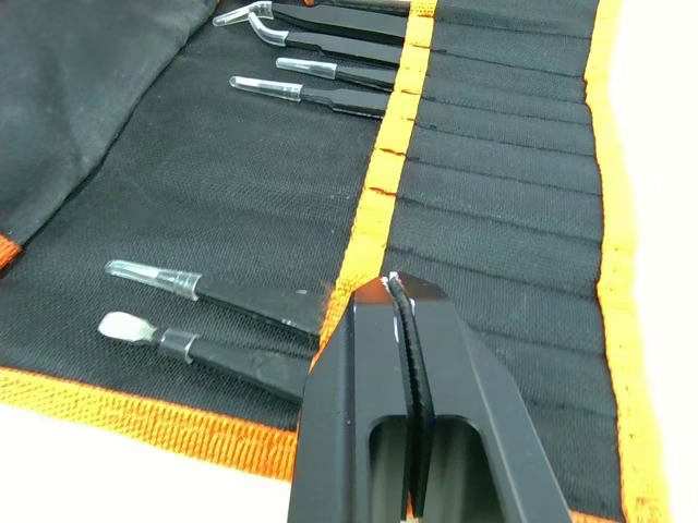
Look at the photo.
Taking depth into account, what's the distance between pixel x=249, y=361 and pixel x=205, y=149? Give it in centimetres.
6.2 cm

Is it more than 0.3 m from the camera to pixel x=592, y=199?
no

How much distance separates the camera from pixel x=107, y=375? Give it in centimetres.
8.9 cm

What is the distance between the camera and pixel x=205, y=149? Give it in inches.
4.7 in

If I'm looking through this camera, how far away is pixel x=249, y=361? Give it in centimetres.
8.9 cm

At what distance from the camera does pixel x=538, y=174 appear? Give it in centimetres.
11.5 cm

